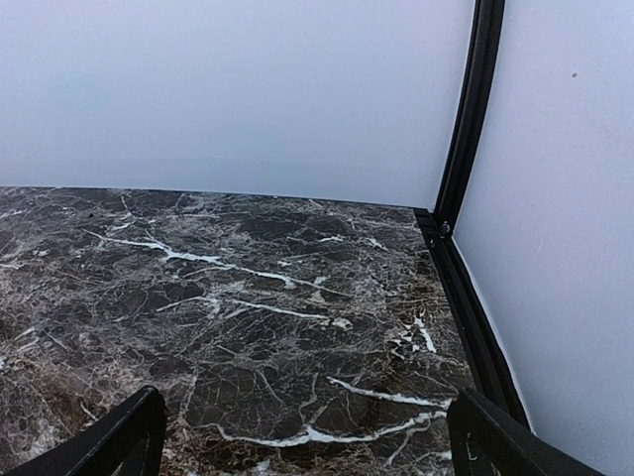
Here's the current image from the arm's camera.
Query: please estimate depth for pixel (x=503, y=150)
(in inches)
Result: 14 inches from the camera.
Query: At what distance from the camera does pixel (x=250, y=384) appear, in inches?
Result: Roughly 9 inches from the viewpoint.
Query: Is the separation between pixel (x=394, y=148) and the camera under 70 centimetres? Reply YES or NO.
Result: YES.
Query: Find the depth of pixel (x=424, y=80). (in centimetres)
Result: 40 centimetres or so.
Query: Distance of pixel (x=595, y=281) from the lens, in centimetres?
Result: 19 centimetres from the camera.
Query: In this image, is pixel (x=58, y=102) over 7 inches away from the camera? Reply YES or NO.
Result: YES.
